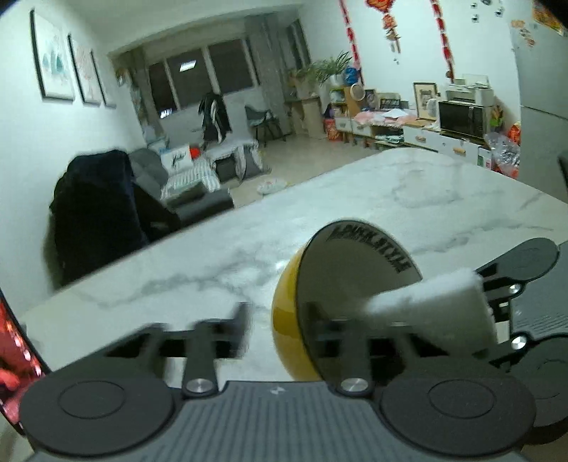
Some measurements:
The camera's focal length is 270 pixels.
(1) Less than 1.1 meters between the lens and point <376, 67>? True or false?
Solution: False.
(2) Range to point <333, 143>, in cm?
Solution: 350.2 centimeters.
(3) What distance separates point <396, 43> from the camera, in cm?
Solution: 194.9 centimeters.
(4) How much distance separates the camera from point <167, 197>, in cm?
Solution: 119.8 centimeters.
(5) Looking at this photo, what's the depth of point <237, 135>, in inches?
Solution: 173.3 inches.
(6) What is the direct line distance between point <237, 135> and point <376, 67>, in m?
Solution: 2.742 meters.
